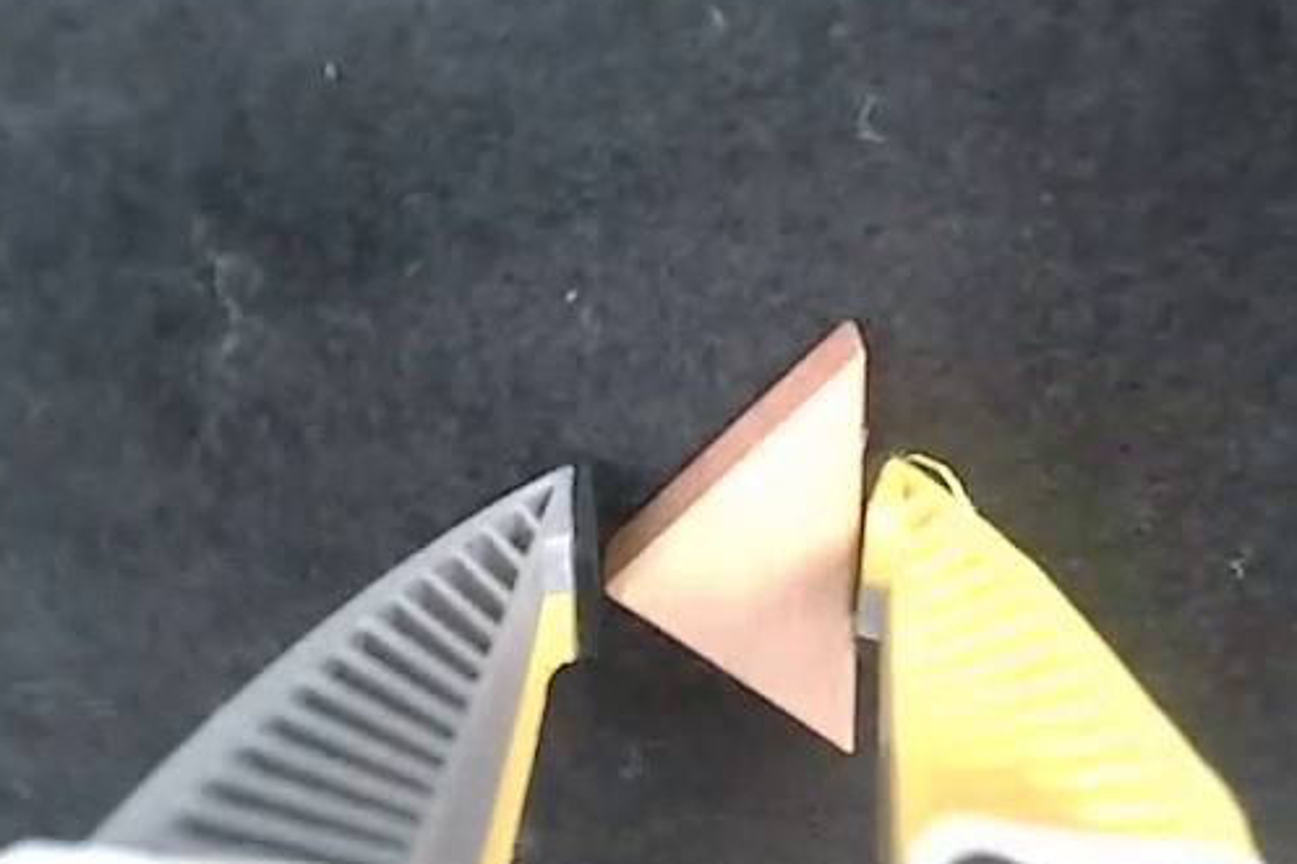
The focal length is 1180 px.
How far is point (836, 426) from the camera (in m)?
0.110
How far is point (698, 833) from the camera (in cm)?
13.9
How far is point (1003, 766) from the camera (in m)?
0.086
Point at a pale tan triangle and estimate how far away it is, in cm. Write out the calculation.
Position in the image: (737, 562)
Opposite edges: (623, 529), (861, 538)
Apparent size = √((861 − 623)² + (538 − 529)²) = 238 px
True size ≈ 2.3 cm
Distance from the camera = focal length × true size / apparent size = 1180 × 2.3 / 238 = 11.4 cm
